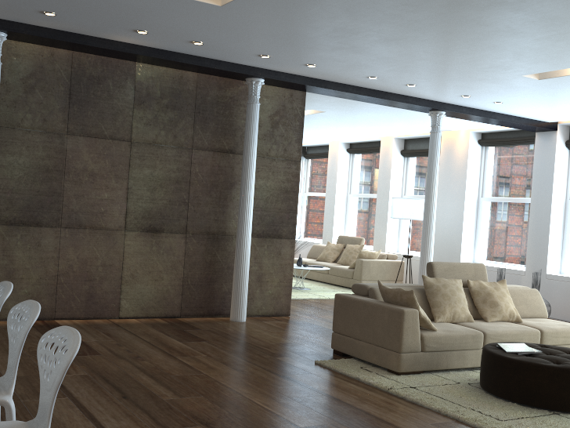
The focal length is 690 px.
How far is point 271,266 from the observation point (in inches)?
346

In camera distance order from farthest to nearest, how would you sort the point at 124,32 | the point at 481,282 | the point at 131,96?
1. the point at 131,96
2. the point at 481,282
3. the point at 124,32

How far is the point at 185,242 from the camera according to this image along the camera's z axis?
8.17 metres

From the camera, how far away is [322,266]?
12.3 m

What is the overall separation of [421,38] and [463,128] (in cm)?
612

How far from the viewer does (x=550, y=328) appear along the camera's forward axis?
7015 millimetres

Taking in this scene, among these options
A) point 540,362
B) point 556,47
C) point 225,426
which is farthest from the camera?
point 556,47

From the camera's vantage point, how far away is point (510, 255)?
11943 millimetres

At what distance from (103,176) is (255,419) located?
404cm

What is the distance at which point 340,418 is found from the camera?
4635 mm

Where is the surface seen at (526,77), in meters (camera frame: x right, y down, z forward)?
(2.65, -1.49, 7.74)

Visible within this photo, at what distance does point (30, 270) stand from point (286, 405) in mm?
3699

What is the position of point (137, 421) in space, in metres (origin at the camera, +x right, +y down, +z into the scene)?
(-0.90, 1.27, 4.21)

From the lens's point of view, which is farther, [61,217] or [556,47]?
[61,217]

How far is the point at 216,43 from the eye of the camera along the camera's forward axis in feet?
23.1

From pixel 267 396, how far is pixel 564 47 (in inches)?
161

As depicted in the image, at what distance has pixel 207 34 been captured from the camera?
22.0 feet

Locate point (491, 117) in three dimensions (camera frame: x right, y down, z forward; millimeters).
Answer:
(2972, -1383, 10148)

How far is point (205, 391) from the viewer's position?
198 inches

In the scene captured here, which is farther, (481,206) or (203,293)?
(481,206)

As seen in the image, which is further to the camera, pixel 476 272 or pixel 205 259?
pixel 205 259

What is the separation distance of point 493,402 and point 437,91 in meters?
4.64

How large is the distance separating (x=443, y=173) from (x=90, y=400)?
377 inches
